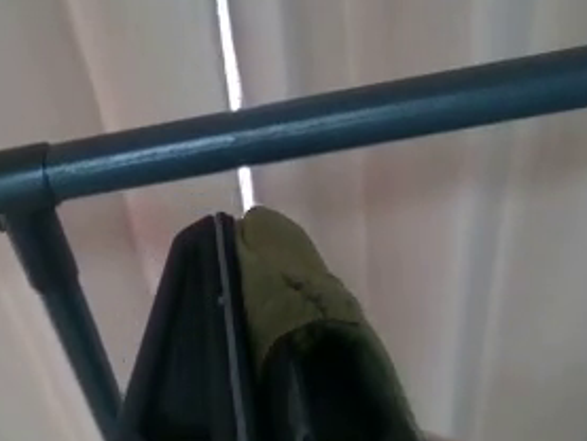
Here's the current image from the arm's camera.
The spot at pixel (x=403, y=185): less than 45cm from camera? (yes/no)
No.
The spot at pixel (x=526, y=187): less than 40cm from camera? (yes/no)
No.
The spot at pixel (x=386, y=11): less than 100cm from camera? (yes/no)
Yes.
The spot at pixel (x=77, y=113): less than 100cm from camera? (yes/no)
Yes.
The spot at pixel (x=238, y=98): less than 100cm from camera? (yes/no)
Yes.
